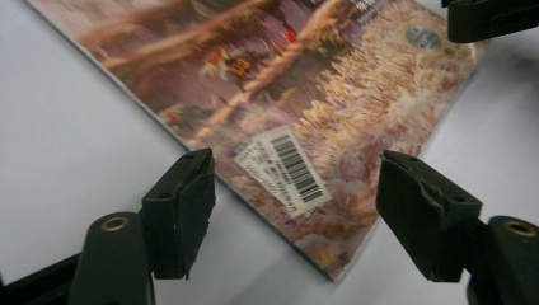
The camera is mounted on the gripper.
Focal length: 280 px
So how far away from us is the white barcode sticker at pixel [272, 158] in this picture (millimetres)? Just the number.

131

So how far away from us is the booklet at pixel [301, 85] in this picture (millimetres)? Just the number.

151

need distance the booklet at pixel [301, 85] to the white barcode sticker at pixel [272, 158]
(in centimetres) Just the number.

4.7

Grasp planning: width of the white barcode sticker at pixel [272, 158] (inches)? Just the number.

1.0

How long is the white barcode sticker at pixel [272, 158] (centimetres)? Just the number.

4.3

